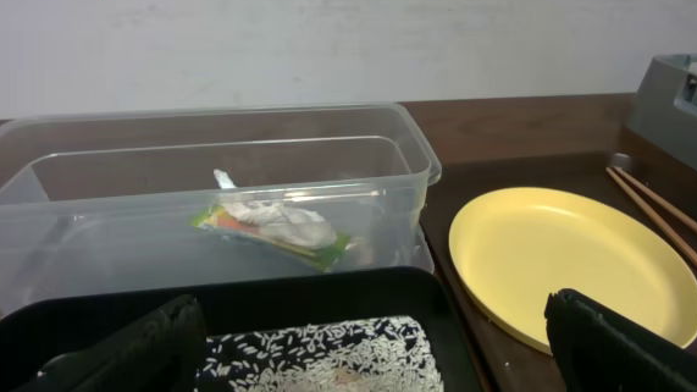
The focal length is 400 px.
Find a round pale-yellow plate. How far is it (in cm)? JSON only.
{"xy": [542, 241], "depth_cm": 35.2}
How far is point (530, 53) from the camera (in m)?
0.625
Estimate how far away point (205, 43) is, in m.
0.528
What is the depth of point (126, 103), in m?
0.548
